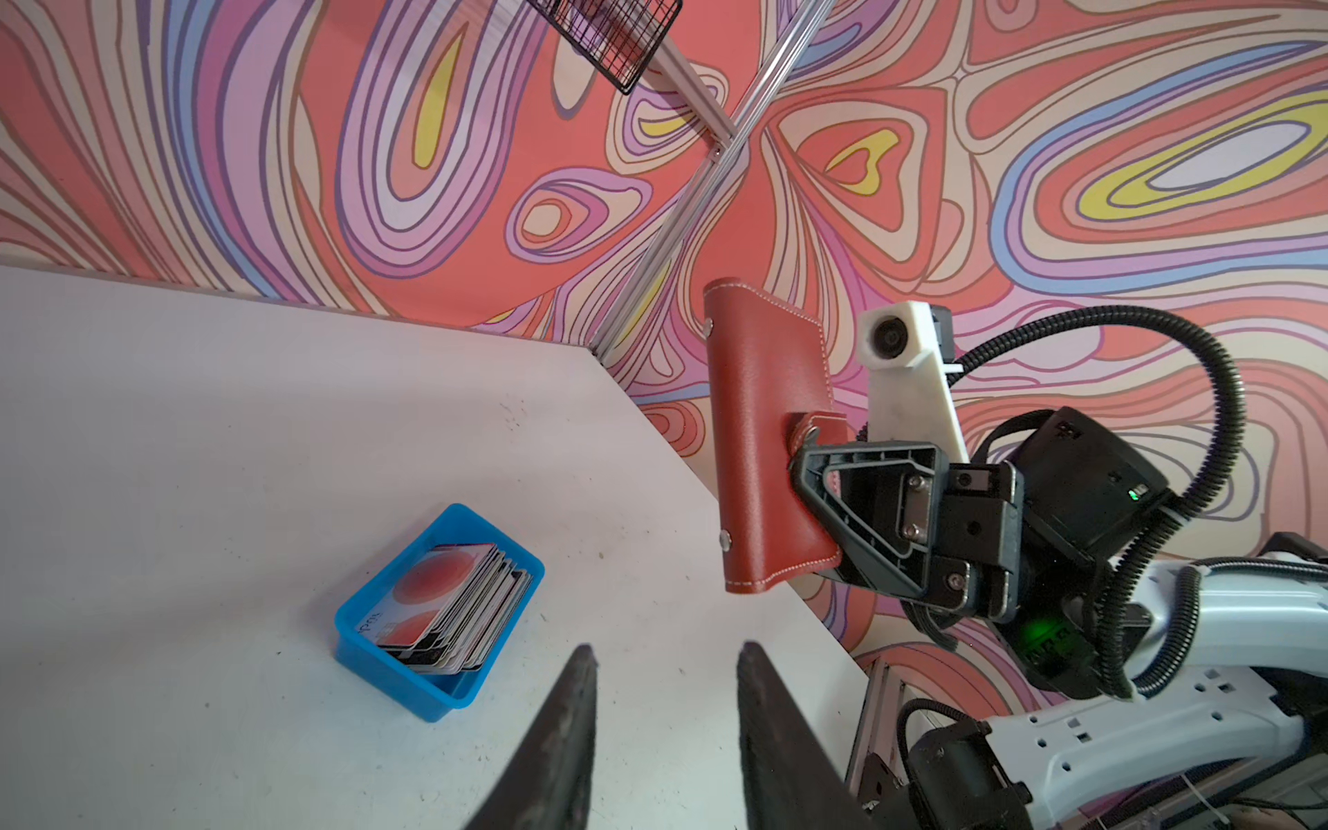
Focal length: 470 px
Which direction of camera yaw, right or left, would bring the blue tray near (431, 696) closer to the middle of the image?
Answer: Left
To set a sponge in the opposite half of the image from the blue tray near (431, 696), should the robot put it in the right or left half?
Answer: Right
